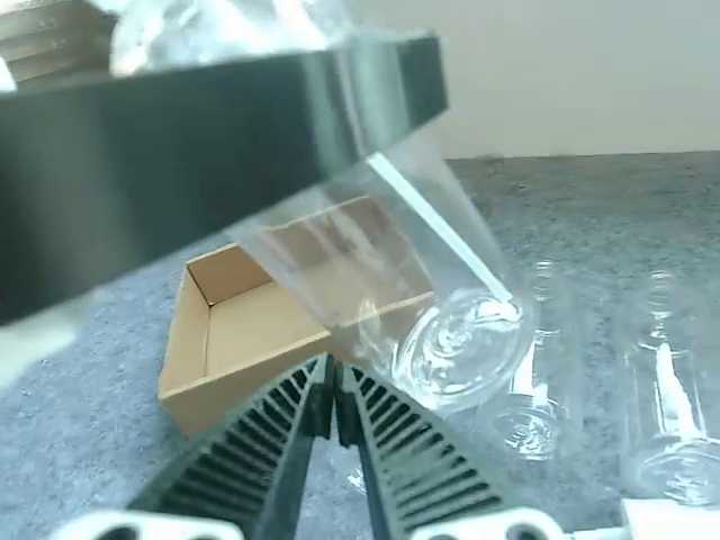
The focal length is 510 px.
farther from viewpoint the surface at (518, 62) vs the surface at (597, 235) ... the surface at (518, 62)
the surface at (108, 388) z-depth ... 340 mm
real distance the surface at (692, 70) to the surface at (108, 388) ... 449 mm
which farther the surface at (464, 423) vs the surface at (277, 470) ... the surface at (464, 423)
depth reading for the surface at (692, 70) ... 345 mm
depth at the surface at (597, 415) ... 223 mm
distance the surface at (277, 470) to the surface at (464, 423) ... 164 mm
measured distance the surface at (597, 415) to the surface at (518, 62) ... 290 mm
